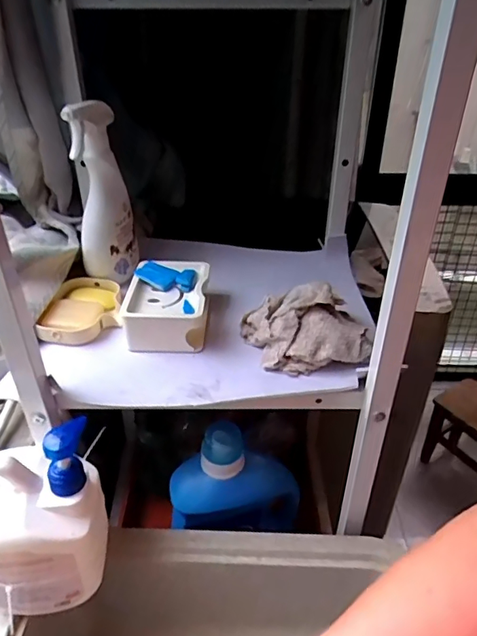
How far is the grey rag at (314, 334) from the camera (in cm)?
59.5
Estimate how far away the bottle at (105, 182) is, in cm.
67.8
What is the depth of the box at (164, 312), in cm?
64.4
